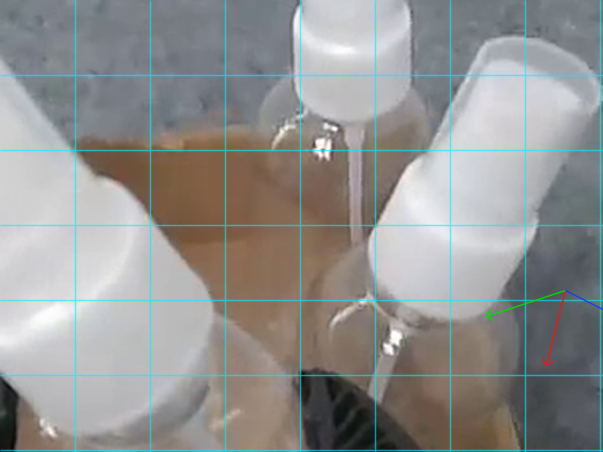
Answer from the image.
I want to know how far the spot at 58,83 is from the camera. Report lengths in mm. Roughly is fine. The photo places the spot at 58,83 at a depth of 380 millimetres.
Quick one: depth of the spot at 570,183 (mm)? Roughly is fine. The spot at 570,183 lies at roughly 351 millimetres from the camera.
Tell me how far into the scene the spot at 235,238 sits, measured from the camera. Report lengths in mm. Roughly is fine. The spot at 235,238 lies at roughly 330 millimetres from the camera.
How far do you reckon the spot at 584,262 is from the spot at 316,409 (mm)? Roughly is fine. The straight-line distance between the spot at 584,262 and the spot at 316,409 is 226 millimetres.
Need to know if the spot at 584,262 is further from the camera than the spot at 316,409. Yes.
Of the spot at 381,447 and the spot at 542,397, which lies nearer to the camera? The nearer to the camera, of the spot at 381,447 and the spot at 542,397, is the spot at 381,447.
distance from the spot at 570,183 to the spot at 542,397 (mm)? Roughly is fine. The straight-line distance between the spot at 570,183 and the spot at 542,397 is 92 millimetres.
